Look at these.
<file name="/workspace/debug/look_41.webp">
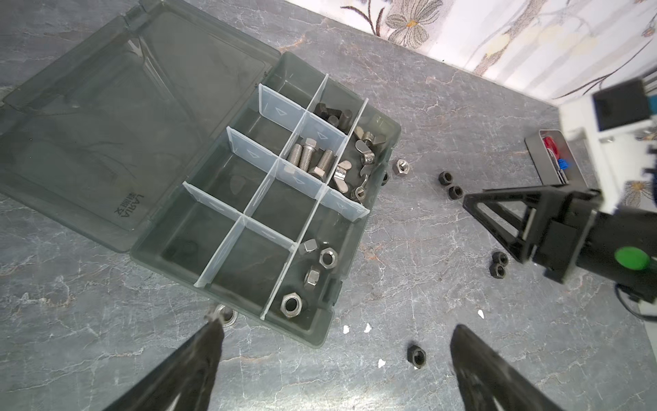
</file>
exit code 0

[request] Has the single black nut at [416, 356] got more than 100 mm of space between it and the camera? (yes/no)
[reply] Yes
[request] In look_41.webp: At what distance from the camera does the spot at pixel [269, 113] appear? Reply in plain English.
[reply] I'd estimate 321 mm.
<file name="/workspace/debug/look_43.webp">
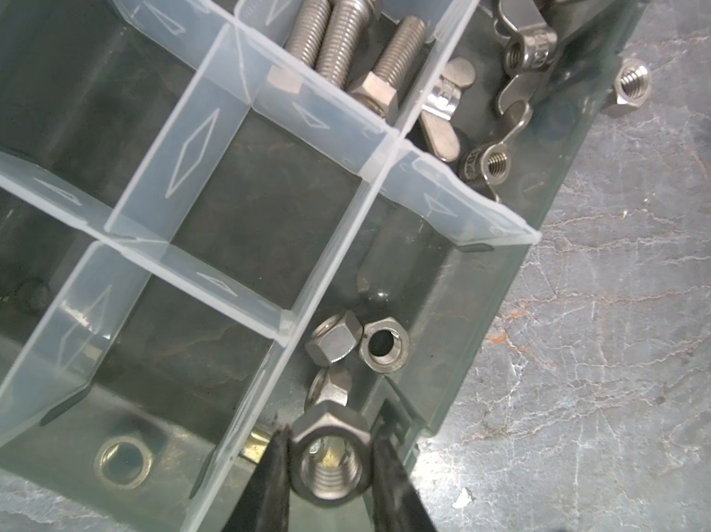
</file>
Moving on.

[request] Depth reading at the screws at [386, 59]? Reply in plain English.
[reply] 144 mm from the camera.
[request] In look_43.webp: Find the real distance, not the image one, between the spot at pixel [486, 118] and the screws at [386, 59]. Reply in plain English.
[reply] The distance is about 64 mm.
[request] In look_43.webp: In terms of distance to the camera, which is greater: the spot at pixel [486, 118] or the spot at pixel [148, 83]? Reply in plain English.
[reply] The spot at pixel [486, 118], I'd say.
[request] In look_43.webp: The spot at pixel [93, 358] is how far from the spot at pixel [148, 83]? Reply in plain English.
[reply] Somewhere around 116 mm.
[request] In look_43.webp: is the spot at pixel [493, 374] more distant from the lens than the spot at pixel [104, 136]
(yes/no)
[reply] Yes
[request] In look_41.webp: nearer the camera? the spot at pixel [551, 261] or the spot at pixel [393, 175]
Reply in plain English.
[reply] It looks like the spot at pixel [551, 261] is nearer.
